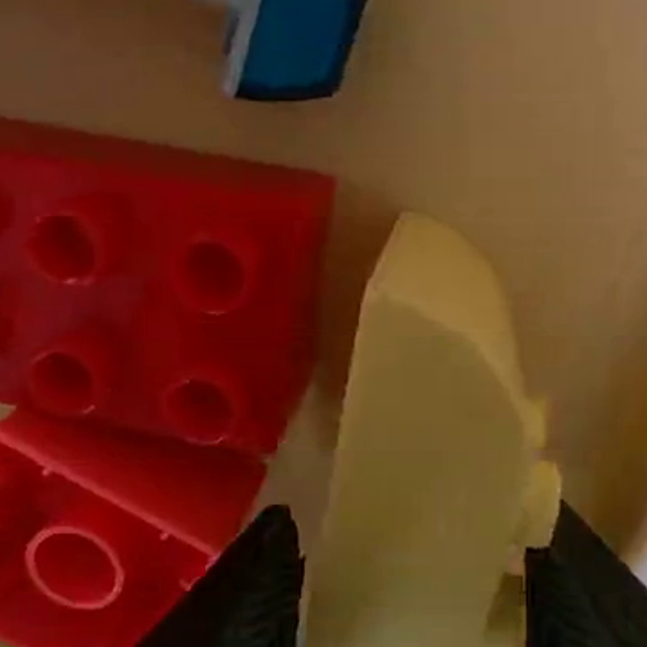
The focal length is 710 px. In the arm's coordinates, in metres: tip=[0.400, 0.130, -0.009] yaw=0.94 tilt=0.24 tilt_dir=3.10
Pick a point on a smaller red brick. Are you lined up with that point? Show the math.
Smaller red brick: at (89, 552)
Going straight down, the gripper lands at: (412, 536)
Gap right in the picture ≈ -0.042 m
Gap up in the picture ≈ 0.000 m
Picture right, in the arm's axes = (cos(yaw), sin(yaw)) = (cos(0.94), sin(0.94)) = (0.590, 0.808)
Picture up, in the arm's axes = (-sin(yaw), cos(yaw)) = (-0.808, 0.590)
Move = gap right * picture right + gap up * picture up = -0.042 * (0.590, 0.808) + 0.000 * (-0.808, 0.590) = (-0.025, -0.034) m
Target = tip + move = (0.400, 0.130) + (-0.025, -0.034) = (0.375, 0.096) m
Distance to move = sqrt((-0.025)^2 + (-0.034)^2) = 0.042 m
Lined up (within 0.02 m)? 0.042 >= 0.02, so no
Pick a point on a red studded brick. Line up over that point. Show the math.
Red studded brick: at (71, 274)
Going straight down, the gripper lands at: (412, 536)
Gap right in the picture ≈ -0.037 m
Gap up in the picture ≈ 0.039 m
Picture right, in the arm's axes = (cos(yaw), sin(yaw)) = (cos(0.94), sin(0.94)) = (0.590, 0.808)
Picture up, in the arm's axes = (-sin(yaw), cos(yaw)) = (-0.808, 0.590)
Move = gap right * picture right + gap up * picture up = -0.037 * (0.590, 0.808) + 0.039 * (-0.808, 0.590) = (-0.053, -0.007) m
Target = tip + move = (0.400, 0.130) + (-0.053, -0.007) = (0.347, 0.123) m
Distance to move = sqrt((-0.053)^2 + (-0.007)^2) = 0.053 m
Already lined up (within 0.02 m)? 0.053 >= 0.02, so no
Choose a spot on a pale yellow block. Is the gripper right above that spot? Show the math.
Pale yellow block: at (429, 455)
Going straight down, the gripper lands at: (412, 536)
Gap right in the picture ≈ 0.004 m
Gap up in the picture ≈ 0.022 m
Picture right, in the arm's axes = (cos(yaw), sin(yaw)) = (cos(0.94), sin(0.94)) = (0.590, 0.808)
Picture up, in the arm's axes = (-sin(yaw), cos(yaw)) = (-0.808, 0.590)
Move = gap right * picture right + gap up * picture up = 0.004 * (0.590, 0.808) + 0.022 * (-0.808, 0.590) = (-0.015, 0.016) m
Target = tip + move = (0.400, 0.130) + (-0.015, 0.016) = (0.385, 0.146) m
Distance to move = sqrt((-0.015)^2 + 0.016^2) = 0.022 m
Lined up (within 0.02 m)? 0.022 >= 0.02, so no
